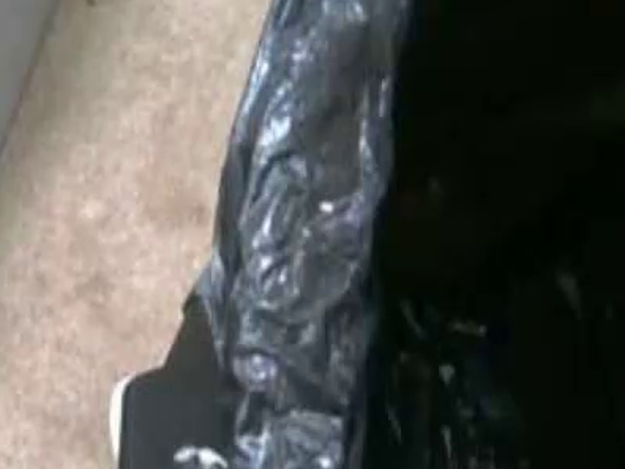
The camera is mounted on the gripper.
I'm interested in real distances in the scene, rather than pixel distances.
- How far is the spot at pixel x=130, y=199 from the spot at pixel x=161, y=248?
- Approx. 0.051 m
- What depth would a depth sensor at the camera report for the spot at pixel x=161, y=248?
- Approx. 0.575 m
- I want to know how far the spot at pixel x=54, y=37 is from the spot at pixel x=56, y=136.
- Approx. 0.116 m
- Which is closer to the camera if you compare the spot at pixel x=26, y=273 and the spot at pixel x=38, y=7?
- The spot at pixel x=26, y=273
